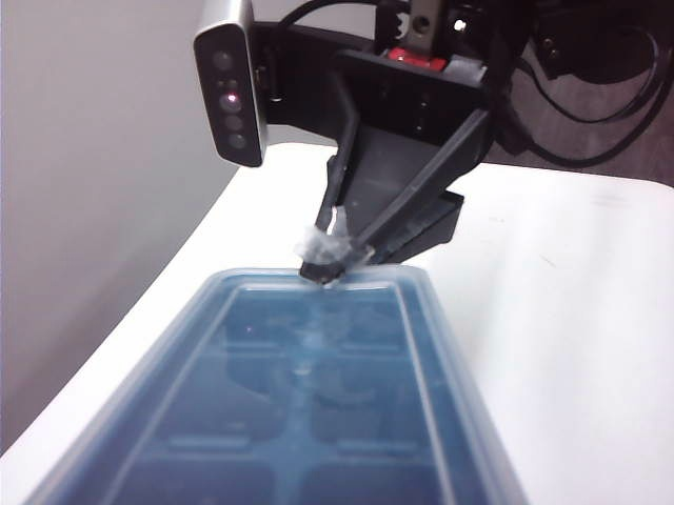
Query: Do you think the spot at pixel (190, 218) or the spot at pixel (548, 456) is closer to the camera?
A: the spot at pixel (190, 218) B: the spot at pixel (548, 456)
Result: B
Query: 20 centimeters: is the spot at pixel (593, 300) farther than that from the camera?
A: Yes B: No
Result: A
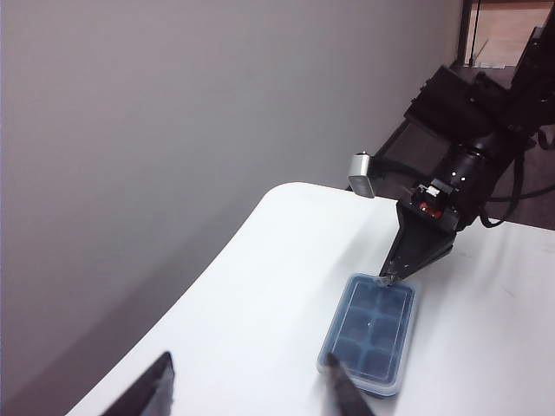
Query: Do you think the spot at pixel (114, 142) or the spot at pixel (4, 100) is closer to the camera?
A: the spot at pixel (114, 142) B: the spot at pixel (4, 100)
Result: B
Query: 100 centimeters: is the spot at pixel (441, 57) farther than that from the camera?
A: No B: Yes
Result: B
